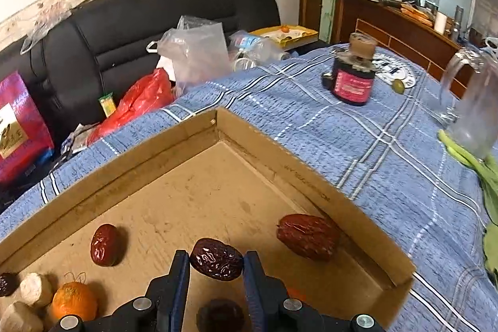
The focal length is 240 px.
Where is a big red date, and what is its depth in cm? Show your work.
Position in the image: (308, 235)
Edges: (300, 256), (314, 215)
Size in pixels = √((314 − 300)² + (256 − 215)²) = 43 px
Real size ≈ 2.8 cm
Depth = focal length × real size / size in pixels = 240 × 2.8 / 43 = 15.6 cm
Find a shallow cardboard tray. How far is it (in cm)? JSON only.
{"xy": [230, 198], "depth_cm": 19.1}
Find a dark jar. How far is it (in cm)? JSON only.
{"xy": [352, 79], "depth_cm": 23.3}
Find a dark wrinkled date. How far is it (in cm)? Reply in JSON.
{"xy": [216, 264], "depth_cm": 11.5}
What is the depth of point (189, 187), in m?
0.201
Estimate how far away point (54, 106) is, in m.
0.747
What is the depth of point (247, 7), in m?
0.858
